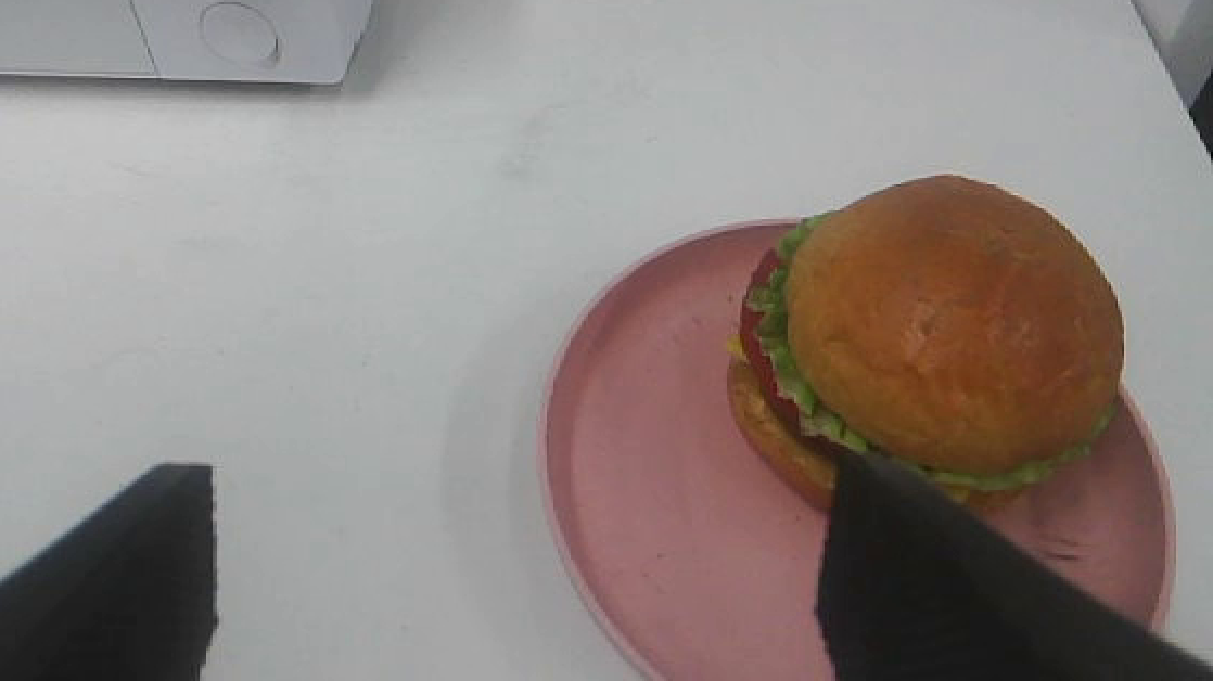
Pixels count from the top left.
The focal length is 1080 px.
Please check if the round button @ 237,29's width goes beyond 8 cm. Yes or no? No
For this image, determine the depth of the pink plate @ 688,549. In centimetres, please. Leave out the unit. 37.8
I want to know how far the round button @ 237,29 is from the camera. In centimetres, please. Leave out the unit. 50.3
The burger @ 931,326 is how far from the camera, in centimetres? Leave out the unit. 31.1
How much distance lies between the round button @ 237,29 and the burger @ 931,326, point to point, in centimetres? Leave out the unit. 33.8
